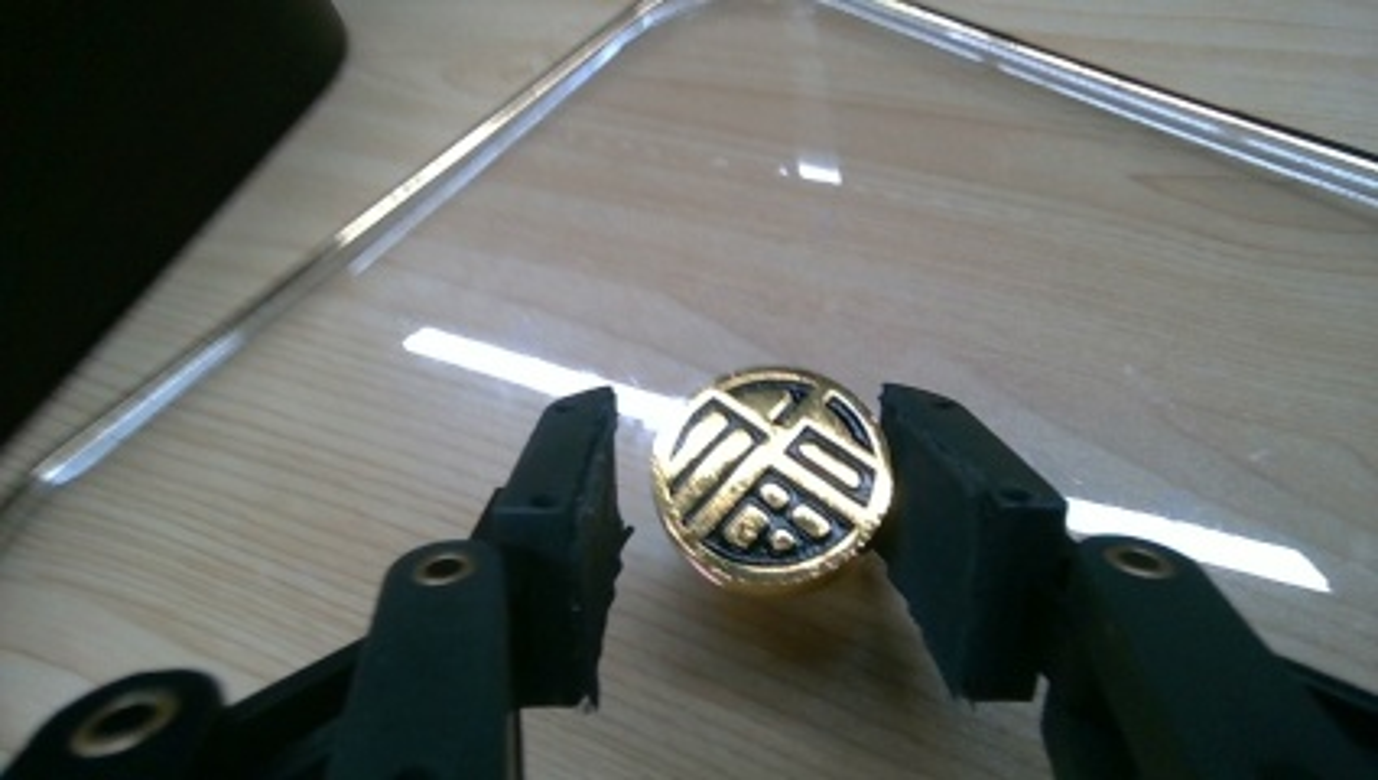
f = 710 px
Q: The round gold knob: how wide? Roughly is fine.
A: Just about 28 millimeters.
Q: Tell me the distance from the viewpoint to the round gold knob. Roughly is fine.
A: It's roughly 84 millimeters from the lens.
